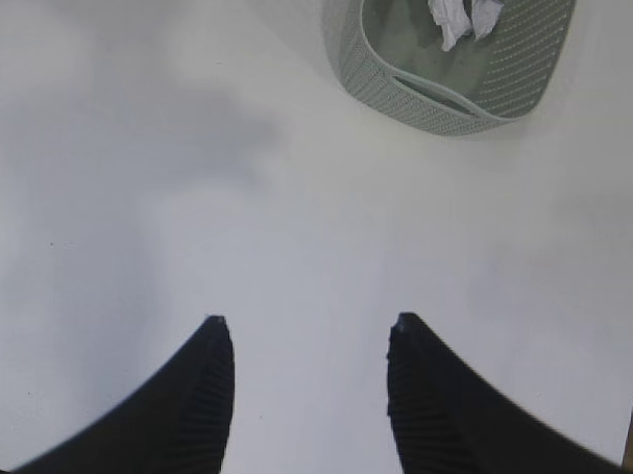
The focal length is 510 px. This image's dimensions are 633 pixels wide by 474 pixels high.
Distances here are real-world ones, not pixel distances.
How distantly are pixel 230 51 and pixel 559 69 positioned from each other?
310mm

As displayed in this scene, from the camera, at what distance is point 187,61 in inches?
15.64

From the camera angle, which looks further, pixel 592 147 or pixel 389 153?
pixel 592 147

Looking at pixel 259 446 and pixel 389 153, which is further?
pixel 389 153

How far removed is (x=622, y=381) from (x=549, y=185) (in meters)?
0.19

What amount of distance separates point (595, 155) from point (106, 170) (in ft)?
1.42

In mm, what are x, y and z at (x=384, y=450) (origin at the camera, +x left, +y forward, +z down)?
(-53, 409, 167)

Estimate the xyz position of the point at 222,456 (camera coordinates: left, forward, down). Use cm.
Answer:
(1.9, 10.7, 4.5)

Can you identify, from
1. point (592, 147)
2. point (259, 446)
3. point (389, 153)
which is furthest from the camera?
point (592, 147)

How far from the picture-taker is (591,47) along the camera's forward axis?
0.50m

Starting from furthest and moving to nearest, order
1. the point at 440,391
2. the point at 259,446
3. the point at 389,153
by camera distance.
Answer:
the point at 389,153, the point at 259,446, the point at 440,391

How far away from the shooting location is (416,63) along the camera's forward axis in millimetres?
443

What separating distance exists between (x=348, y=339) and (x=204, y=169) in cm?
17.5

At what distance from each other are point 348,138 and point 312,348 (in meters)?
0.17

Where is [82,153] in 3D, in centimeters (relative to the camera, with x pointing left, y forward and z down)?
(17.0, 37.2, -6.1)

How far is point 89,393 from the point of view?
359mm

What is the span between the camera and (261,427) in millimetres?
386

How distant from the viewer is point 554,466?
2.52 inches

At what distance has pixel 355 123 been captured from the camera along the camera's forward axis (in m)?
0.43

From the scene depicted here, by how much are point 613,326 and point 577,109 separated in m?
0.20

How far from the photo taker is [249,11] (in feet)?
1.36

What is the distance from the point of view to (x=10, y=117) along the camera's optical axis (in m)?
0.36

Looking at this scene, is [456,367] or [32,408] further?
[32,408]
